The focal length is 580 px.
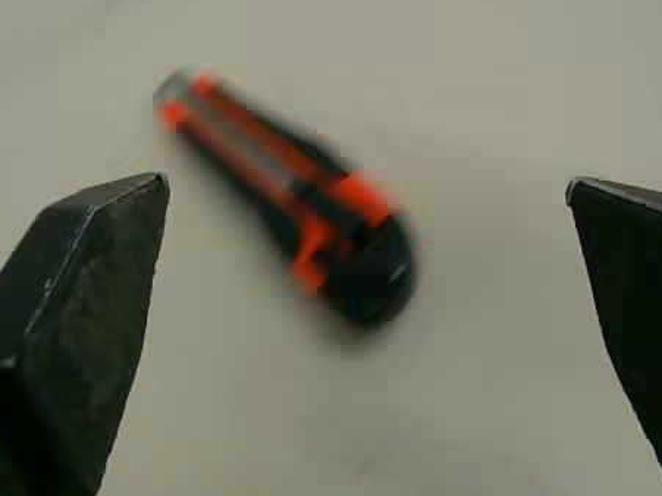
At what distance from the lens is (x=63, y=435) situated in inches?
2.46

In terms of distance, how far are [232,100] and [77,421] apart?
0.726 ft

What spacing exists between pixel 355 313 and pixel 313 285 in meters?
0.021

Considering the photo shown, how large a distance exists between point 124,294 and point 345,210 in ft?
0.417

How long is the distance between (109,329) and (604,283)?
0.071m

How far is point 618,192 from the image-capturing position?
8.5 cm

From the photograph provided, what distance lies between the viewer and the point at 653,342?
2.92 inches

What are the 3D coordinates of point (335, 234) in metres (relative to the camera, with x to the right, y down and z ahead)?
(0.001, -0.005, 0.197)

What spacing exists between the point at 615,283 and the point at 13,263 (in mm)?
79

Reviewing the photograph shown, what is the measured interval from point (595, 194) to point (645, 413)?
34 millimetres

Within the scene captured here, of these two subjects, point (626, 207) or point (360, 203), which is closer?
point (626, 207)

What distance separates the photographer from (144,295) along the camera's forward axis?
0.289ft

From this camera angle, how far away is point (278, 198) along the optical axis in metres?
0.218

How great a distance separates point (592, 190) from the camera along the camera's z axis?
0.303 feet

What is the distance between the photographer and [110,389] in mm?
73

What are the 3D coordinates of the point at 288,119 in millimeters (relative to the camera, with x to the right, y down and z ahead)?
(-20, -59, 264)

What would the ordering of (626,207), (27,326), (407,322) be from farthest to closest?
(407,322) > (626,207) > (27,326)

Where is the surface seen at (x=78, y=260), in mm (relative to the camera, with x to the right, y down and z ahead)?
(-28, 1, 65)

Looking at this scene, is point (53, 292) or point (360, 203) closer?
point (53, 292)

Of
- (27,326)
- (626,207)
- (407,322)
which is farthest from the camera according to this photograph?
(407,322)

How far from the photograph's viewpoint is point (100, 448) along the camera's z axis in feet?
0.233

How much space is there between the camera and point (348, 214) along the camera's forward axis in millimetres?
198

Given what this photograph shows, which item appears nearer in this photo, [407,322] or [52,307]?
[52,307]
